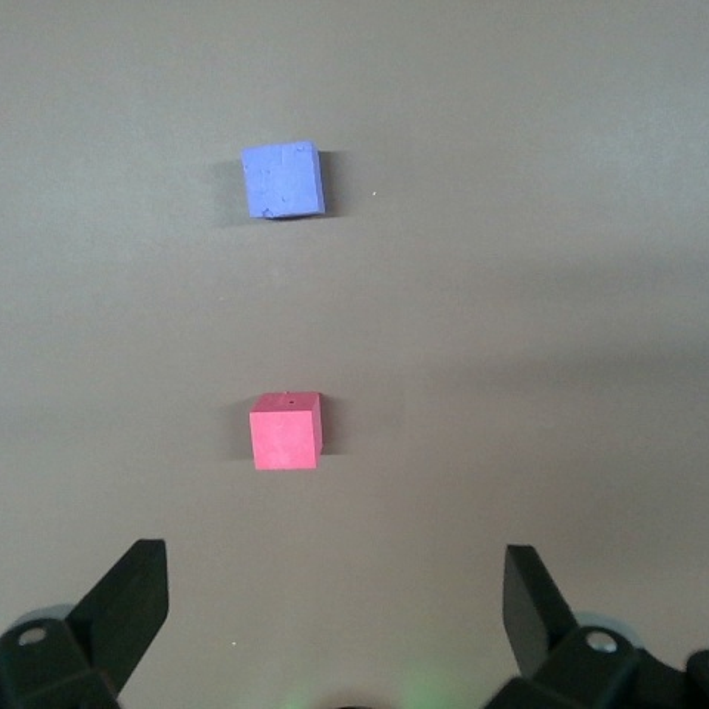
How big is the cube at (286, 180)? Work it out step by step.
Actual size ≈ 6.5 cm
Endpoints: (245, 185), (320, 176)
Size in pixels = sqrt((320 - 245)^2 + (185 - 176)^2) = 76 px
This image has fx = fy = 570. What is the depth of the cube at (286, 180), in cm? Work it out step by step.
Depth = focal length * actual size / size in pixels = 570 * 6.5 / 76 = 48.8 cm
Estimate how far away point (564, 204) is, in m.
0.55
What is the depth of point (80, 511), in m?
0.63
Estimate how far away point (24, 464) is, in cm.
61.8
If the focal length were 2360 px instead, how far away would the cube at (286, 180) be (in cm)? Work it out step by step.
Depth = focal length * actual size / size in pixels = 2360 * 6.5 / 76 = 201.8 cm
